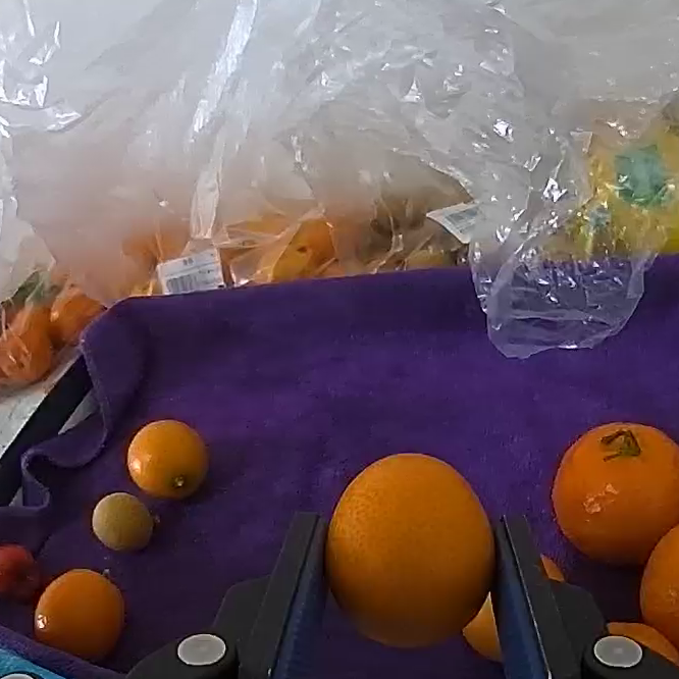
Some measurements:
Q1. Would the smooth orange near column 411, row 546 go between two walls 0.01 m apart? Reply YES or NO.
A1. NO.

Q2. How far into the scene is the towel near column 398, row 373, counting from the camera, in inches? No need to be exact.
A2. 11 in.

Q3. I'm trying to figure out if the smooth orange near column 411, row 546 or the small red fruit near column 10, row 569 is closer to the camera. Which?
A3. The smooth orange.

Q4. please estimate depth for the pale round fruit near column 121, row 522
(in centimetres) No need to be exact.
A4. 22 cm.

